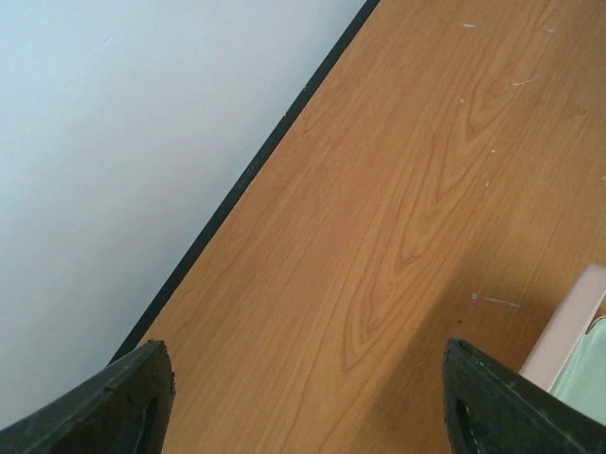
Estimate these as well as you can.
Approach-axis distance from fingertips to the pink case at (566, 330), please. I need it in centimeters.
8.0
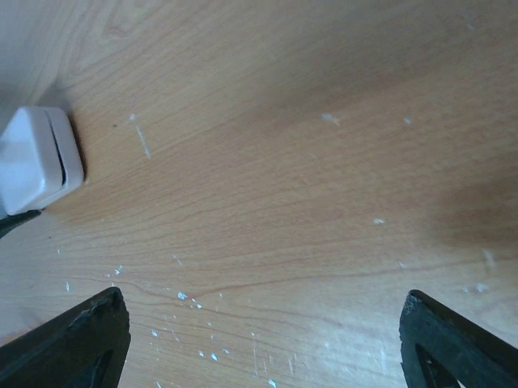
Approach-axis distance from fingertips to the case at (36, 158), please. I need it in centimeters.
15.2
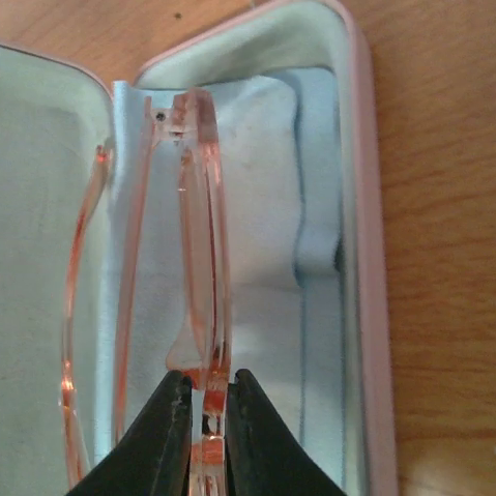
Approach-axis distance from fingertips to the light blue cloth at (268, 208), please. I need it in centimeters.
2.6
